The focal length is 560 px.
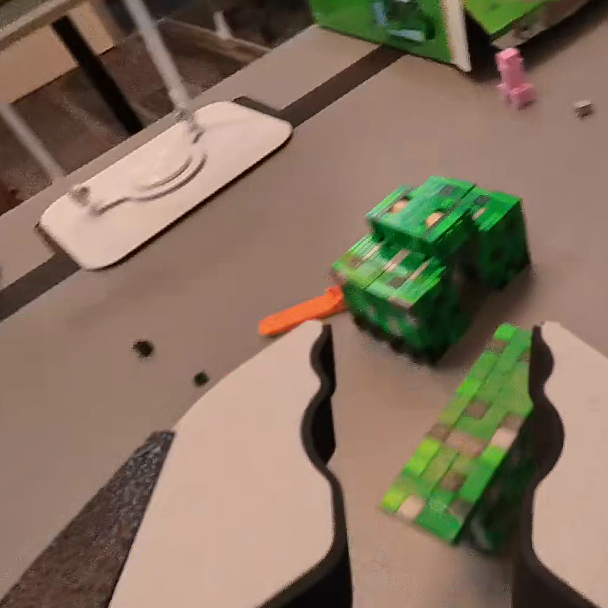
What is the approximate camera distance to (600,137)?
1.275 ft

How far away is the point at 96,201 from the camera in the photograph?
603mm

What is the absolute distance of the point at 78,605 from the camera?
69mm

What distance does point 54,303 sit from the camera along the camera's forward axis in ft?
1.685

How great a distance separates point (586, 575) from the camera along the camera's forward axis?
6.0 cm

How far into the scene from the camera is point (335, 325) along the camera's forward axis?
0.364m

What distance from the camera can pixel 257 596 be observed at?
6.6cm

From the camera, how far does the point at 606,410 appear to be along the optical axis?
8.6 centimetres
